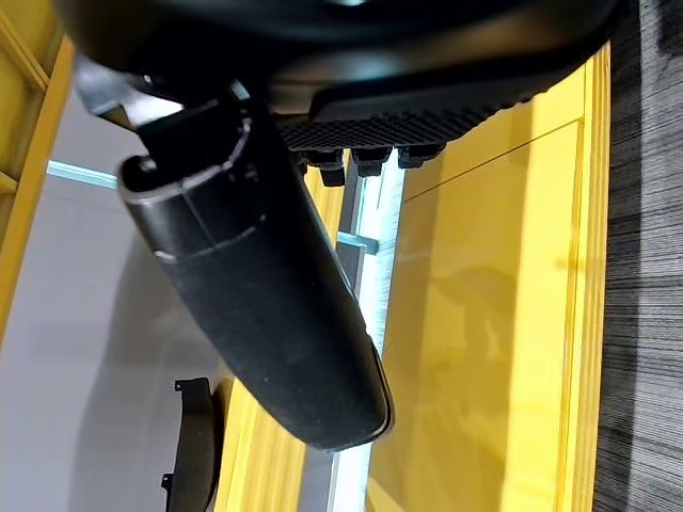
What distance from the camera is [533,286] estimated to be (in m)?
0.418

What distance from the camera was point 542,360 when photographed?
0.379 meters

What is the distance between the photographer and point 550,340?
37.6 centimetres

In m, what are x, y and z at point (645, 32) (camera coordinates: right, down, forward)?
(0.513, -0.392, 0.529)

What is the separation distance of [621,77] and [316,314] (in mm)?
769

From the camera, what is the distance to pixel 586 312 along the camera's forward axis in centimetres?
35.4

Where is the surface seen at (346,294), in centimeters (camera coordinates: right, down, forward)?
(0.2, 0.6, 7.1)

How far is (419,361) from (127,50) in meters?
0.626

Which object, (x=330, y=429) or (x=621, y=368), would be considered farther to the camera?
(x=621, y=368)

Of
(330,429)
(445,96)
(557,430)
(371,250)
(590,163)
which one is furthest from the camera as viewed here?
(371,250)

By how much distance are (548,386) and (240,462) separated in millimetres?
332

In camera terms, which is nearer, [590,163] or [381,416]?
[381,416]

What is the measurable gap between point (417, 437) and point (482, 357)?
204 mm

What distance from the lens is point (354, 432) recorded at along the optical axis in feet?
0.272

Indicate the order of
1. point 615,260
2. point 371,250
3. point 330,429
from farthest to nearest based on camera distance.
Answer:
point 371,250, point 615,260, point 330,429

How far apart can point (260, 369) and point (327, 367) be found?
1.4cm

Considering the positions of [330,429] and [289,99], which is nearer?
[289,99]

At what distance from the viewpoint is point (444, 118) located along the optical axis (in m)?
0.061

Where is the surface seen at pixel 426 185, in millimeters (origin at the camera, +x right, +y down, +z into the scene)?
(198, -186, 733)

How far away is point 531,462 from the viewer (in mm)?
359

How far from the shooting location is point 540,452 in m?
0.353

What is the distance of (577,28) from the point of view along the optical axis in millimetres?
44

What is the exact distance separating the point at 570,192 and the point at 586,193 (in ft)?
0.056
